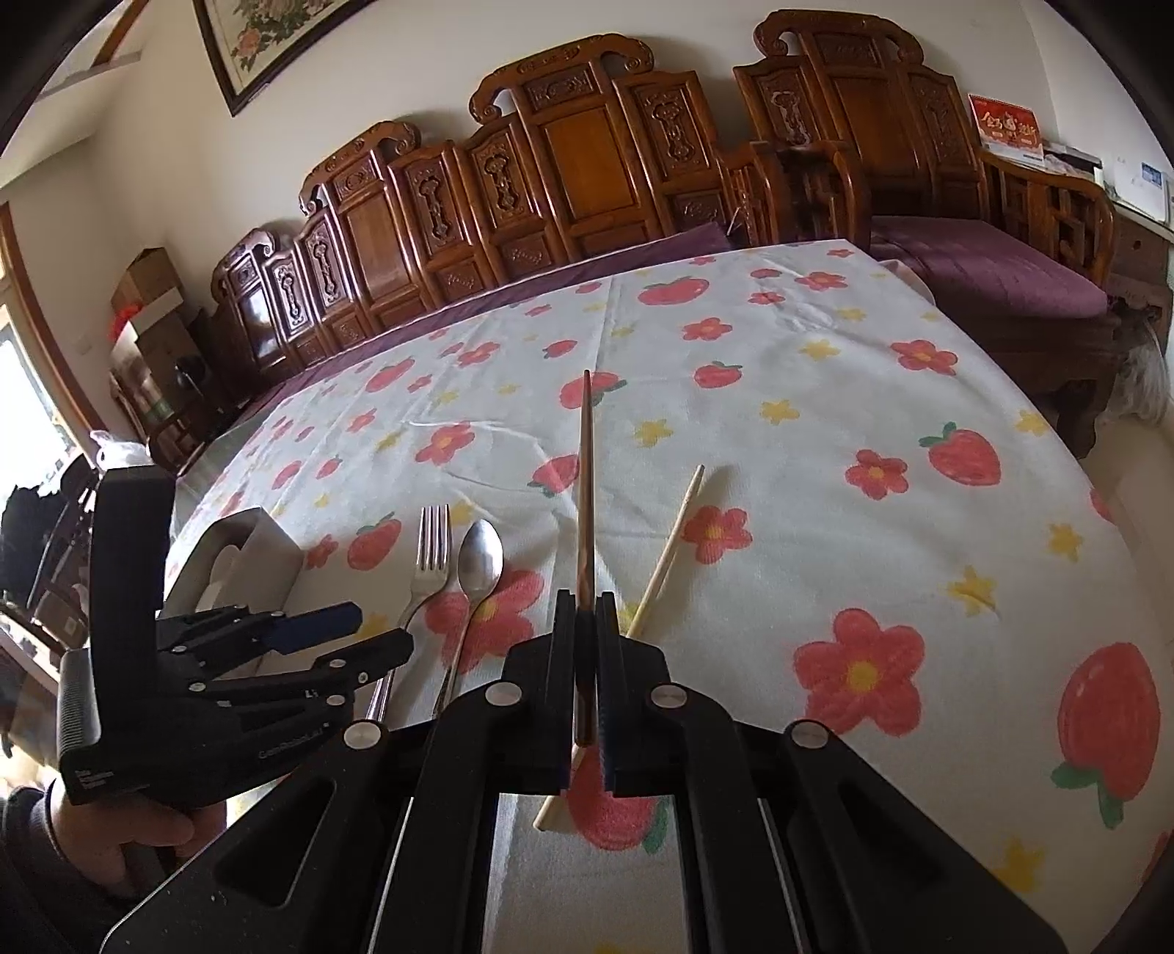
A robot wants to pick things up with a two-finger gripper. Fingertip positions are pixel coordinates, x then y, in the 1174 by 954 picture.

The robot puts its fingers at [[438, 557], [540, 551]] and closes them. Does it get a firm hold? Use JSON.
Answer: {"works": true}

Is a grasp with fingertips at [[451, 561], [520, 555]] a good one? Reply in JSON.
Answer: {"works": true}

